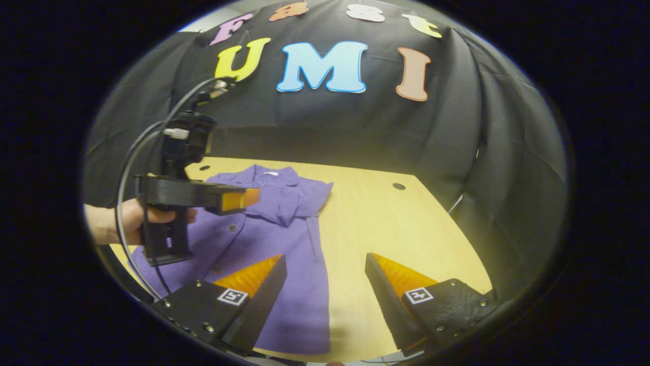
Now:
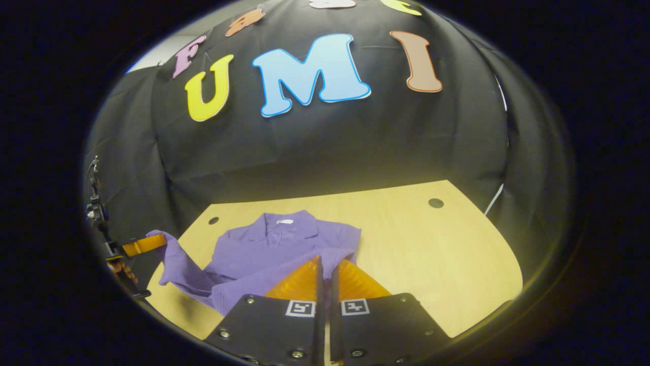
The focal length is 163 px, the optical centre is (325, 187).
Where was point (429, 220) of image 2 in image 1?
[391, 197]
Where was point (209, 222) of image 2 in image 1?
[200, 169]
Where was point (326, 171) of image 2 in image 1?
[314, 143]
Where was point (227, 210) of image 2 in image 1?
[219, 162]
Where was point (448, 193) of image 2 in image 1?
[411, 183]
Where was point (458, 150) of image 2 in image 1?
[429, 151]
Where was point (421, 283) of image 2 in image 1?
[374, 231]
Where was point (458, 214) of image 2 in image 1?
[416, 198]
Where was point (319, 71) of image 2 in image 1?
[332, 66]
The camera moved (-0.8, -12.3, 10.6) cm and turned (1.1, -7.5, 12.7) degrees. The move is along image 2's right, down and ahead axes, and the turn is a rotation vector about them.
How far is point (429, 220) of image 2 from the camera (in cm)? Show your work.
Same point in image 1: (391, 197)
Lens distortion: too large to triangulate
Estimated depth ≈ 37.9 cm
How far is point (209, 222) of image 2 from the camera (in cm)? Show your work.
Same point in image 1: (200, 169)
Lens distortion: too large to triangulate
Estimated depth ≈ 53.8 cm
